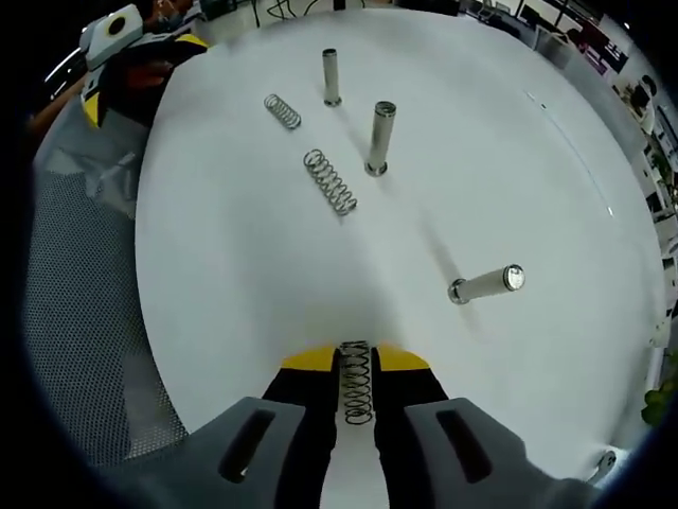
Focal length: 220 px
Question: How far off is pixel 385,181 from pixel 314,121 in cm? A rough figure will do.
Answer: 9 cm

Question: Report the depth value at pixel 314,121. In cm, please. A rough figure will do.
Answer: 17 cm

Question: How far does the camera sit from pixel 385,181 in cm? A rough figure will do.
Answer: 15 cm

